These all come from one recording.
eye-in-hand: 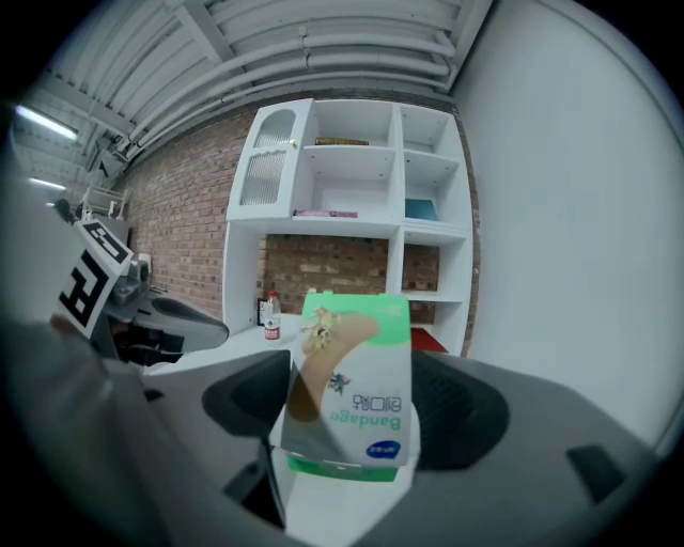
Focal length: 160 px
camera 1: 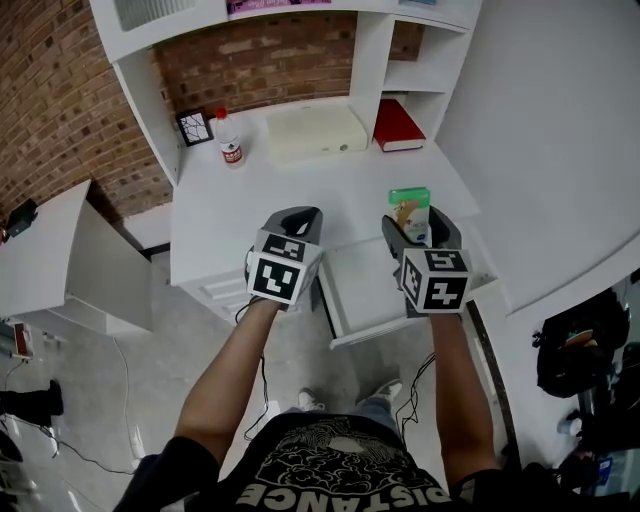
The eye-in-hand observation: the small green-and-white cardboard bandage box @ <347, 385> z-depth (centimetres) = 7
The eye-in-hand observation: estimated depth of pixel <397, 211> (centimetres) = 56
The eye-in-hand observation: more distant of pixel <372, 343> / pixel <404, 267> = pixel <404, 267>
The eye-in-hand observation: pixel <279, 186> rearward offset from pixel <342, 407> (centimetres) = 49
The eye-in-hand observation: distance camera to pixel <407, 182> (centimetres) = 77
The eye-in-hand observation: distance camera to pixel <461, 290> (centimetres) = 56
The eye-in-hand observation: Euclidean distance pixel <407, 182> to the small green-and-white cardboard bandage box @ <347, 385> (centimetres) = 95
